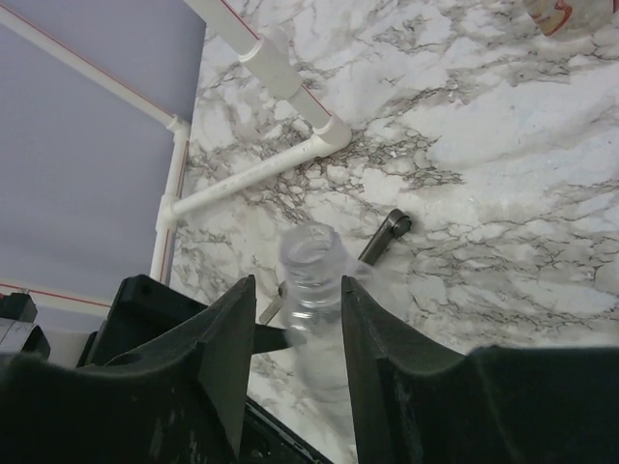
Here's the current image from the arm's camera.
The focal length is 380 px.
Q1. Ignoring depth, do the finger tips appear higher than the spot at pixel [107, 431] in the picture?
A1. yes

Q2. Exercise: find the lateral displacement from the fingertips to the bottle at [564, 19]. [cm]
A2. 21.8 right

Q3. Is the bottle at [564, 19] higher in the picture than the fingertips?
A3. yes

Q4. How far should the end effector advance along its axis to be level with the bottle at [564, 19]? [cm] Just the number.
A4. 25.7

